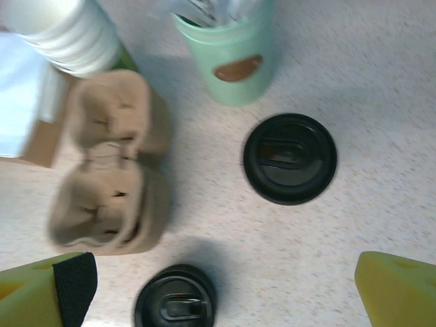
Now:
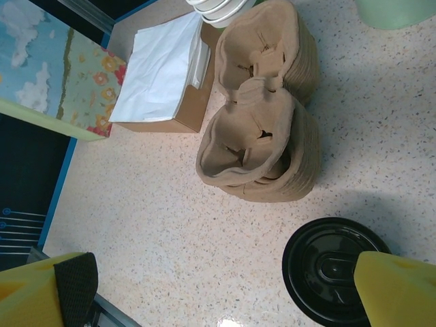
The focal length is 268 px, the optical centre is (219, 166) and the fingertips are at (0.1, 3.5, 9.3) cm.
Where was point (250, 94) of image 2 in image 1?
[105, 160]
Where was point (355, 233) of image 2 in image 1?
[189, 280]
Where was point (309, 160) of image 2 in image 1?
[158, 220]
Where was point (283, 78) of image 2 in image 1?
[137, 150]
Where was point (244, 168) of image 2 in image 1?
[98, 235]
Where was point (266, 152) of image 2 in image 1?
[119, 212]
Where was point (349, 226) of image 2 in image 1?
[185, 276]
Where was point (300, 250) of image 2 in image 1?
[150, 297]
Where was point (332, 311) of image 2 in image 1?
out of view
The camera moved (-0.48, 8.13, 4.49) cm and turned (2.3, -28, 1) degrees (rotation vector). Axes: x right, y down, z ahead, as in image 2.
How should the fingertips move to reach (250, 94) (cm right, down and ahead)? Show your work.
Match in image 1: (105, 160)
Lens distortion: small
Without the rotation = (105, 160) rotated by (-2.3, 28, -1) degrees = (242, 172)
Disparity in y = 172 - 94 = 78 px
Pixels from centre = 172 - 166 = 6 px
Depth = (focal length * move down - pixels from centre * move ahead) / disparity = (268 * 8.13 - 6 * 4.49) / 78 = (2178.84 - 26.94) / 78 = 2151.9 / 78 = 27.6 cm
Right of the camera = (x - centre x) * depth / focal length = (250 - 219) * 27.6 / 268 = 3.2 cm
Down from the camera = (y - centre y) * depth / focal length = (94 - 166) * 27.6 / 268 = -7.4 cm
Offset = (right, down, depth) - fingertips = (3.2, -7.4, 27.6) - (0.1, 3.5, 9.3) = (3.1, -10.9, 18.3) cm
Between the fingers? no
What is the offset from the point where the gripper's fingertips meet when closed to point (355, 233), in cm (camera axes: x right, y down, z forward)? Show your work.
Match in image 1: (189, 280)
Lens distortion: small
Without the rotation = (189, 280) rotated by (-2.3, 28, -1) degrees = (328, 301)
Disparity in y = 301 - 233 = 68 px
Pixels from centre = 301 - 166 = 135 px
Depth = (focal length * move down - pixels from centre * move ahead) / disparity = (268 * 8.13 - 135 * 4.49) / 68 = (2178.84 - 606.15) / 68 = 1572.69 / 68 = 23.1 cm
Right of the camera: about 11.9 cm
Down from the camera: about 5.9 cm
Offset = (right, down, depth) - fingertips = (11.9, 5.9, 23.1) - (0.1, 3.5, 9.3) = (11.8, 2.4, 13.8) cm
Between the fingers? no
